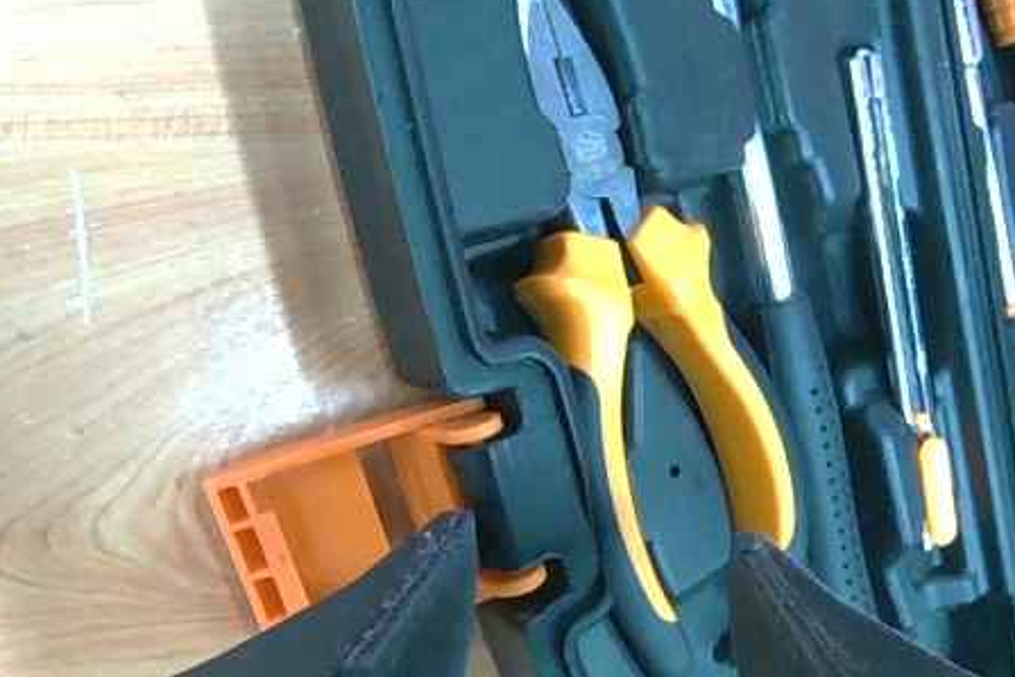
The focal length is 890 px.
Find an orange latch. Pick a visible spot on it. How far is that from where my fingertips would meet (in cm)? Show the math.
Where the fingertips would meet: pixel (600, 541), depth ≈ 14.9 cm
Orange latch: pixel (309, 526), depth ≈ 15.5 cm
Ahead = object depth - fingertip depth = 15.5 - 14.9 = 0.6 cm
Right of the fingertips ≈ -5.1 cm
Down from the fingertips ≈ -0.2 cm
Straight-line distance = √(ahead² + right² + down²) = √(0.6² + (-5.1)² + (-0.2)²) = 5.1 cm
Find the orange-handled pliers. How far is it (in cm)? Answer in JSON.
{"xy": [710, 365], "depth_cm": 18.1}
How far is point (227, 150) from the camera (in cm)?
14.8
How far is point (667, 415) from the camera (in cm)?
18.2
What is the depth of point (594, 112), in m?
0.163
